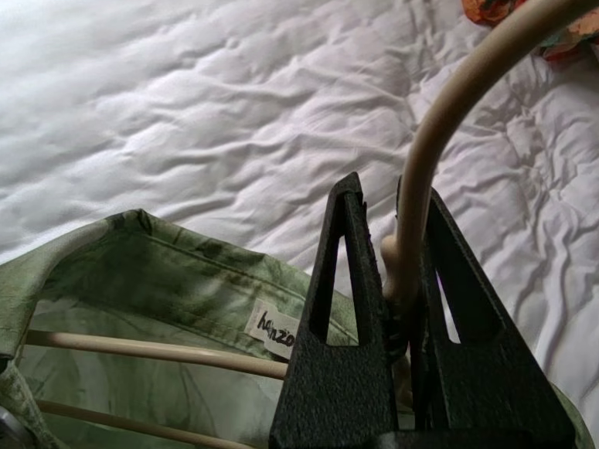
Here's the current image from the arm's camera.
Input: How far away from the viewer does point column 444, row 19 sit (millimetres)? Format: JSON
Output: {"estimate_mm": 754}
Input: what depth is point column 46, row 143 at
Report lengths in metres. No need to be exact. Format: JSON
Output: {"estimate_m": 0.58}
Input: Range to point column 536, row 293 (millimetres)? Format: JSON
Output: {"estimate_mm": 578}
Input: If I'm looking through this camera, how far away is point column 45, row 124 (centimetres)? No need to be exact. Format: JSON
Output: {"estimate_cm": 59}
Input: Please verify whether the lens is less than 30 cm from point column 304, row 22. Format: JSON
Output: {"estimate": false}
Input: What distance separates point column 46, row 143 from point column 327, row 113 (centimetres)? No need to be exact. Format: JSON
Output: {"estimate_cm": 33}
